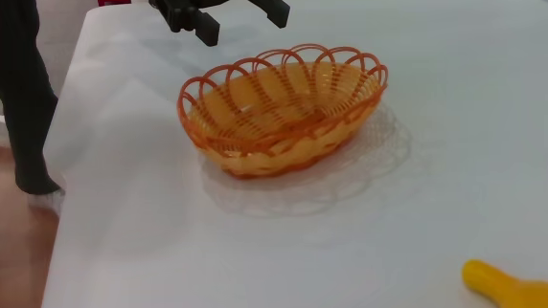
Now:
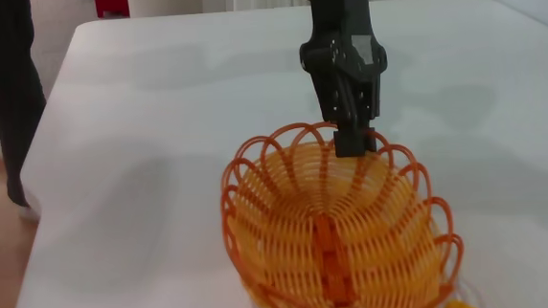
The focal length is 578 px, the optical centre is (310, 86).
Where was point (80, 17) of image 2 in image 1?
[84, 7]
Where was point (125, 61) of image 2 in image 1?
[136, 44]
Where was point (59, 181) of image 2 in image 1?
[80, 157]
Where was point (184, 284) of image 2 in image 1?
[207, 249]
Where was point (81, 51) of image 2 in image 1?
[92, 35]
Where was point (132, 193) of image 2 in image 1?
[152, 167]
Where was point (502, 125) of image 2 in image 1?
[509, 100]
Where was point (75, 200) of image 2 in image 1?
[97, 174]
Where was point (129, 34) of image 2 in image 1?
[138, 19]
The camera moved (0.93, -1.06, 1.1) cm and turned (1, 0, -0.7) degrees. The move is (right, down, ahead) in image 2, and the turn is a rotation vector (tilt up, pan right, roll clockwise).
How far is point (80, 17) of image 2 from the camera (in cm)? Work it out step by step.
Match in image 1: (84, 7)
Lens distortion: small
Without the rotation = (84, 7) rotated by (-1, 0, 0.7) degrees = (85, 15)
Parallax in x = 85 - 80 = 5 px, too small to triangulate
Depth by eye ≈ 309.8 cm
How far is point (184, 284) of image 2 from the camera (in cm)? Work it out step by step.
Match in image 1: (207, 249)
Lens distortion: small
Without the rotation = (207, 249) rotated by (-1, 0, 0.7) degrees = (204, 259)
Parallax in y = 259 - 284 = -25 px
Pixels from centre = 259 - 86 = 173 px
Depth = (focal length × move down - pixels from centre × move ahead) / parallax = (578 × (-1.06) - 173 × 1.1) / (-25) = (-612.68 - 190.3) / (-25) = -802.98 / (-25) = 32.1 cm
